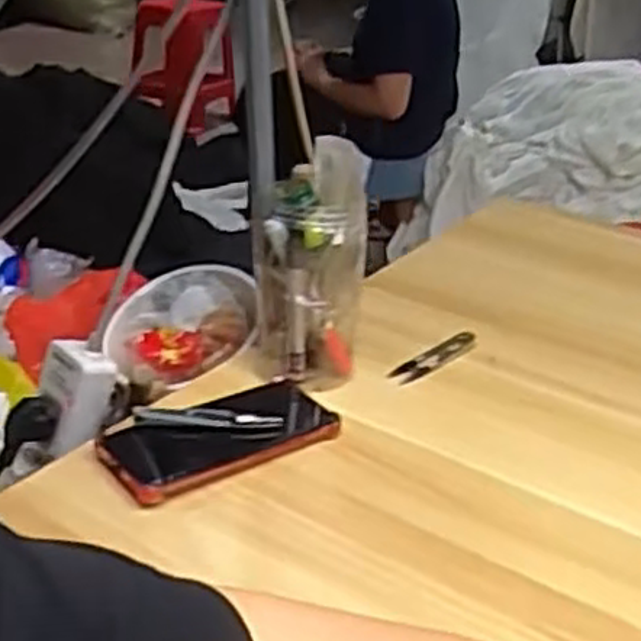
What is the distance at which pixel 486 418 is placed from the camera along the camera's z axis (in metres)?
0.76

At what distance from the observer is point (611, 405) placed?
79.1 centimetres

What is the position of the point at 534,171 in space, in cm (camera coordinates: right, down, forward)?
(52.1, -36.3, 236.7)

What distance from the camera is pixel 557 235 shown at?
105.4cm

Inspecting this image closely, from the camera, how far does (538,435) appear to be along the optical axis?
29.12 inches

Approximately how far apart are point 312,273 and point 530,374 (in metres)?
0.22

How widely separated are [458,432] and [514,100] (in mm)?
1962

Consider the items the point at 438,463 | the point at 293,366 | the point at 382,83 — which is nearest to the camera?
the point at 438,463

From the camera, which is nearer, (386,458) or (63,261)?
(386,458)

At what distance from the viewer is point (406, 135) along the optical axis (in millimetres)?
2533

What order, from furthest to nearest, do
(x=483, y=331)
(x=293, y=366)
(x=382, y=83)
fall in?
(x=382, y=83), (x=483, y=331), (x=293, y=366)

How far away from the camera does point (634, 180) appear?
2.20 metres

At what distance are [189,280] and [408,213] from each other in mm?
1764

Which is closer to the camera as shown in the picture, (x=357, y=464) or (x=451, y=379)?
(x=357, y=464)

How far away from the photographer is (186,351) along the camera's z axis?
850 mm

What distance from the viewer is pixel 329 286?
0.78 meters

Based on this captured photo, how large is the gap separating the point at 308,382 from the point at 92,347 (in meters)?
0.18

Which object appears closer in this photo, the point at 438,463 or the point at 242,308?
the point at 438,463

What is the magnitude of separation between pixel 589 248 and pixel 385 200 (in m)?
1.59

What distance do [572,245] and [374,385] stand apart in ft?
1.18

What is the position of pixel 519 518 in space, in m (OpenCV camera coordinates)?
(0.130, 0.128, 0.648)

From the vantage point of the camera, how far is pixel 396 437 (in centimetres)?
71.3

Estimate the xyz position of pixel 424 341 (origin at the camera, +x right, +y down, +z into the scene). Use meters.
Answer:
(0.089, 0.017, 0.841)
